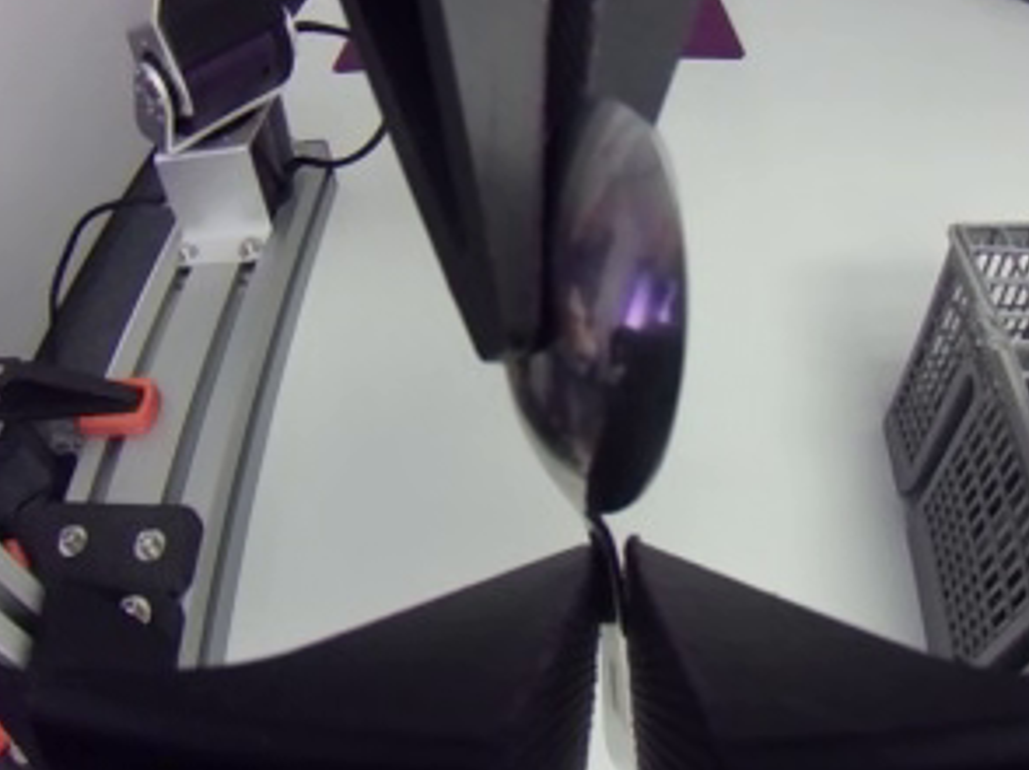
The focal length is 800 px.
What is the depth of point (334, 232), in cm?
46.8
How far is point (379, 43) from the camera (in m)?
0.08
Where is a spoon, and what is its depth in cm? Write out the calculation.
Pixel: (596, 379)
Endpoints: (549, 293), (684, 331)
Size in pixels = √((684 - 549)² + (331 - 293)²) = 140 px
Actual size ≈ 1.3 cm
Distance from the camera = focal length × actual size / size in pixels = 800 × 1.3 / 140 = 7.4 cm
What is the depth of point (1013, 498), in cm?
23.7
